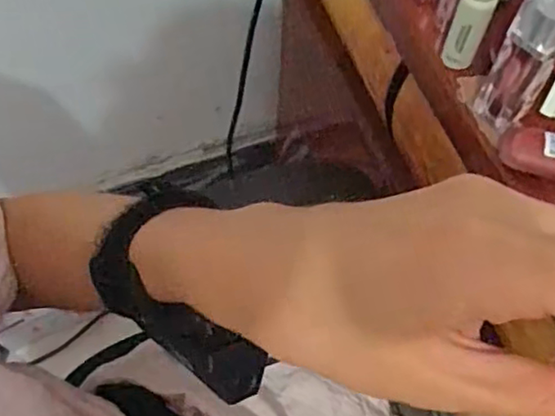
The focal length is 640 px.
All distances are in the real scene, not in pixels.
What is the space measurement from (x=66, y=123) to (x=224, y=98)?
9.74 inches

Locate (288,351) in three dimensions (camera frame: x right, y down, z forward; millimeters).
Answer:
(3, 42, 190)

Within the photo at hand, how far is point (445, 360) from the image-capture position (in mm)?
169

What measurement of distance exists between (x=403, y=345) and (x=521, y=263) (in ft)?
0.128

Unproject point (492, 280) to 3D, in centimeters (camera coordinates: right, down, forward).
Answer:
(4.9, 1.6, 15.0)

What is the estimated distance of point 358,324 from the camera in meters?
0.169

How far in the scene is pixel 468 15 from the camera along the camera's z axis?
31.8cm

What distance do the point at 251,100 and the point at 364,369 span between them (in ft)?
2.332

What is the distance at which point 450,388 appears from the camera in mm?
170

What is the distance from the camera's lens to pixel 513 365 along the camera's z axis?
0.167 metres

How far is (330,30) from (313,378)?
0.440m

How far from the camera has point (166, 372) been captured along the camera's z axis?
17.41 inches

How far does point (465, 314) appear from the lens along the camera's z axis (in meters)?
0.156

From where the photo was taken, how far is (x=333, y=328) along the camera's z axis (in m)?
0.174

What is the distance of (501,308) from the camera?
0.153 metres

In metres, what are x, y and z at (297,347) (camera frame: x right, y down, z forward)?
(0.006, 0.039, 0.186)
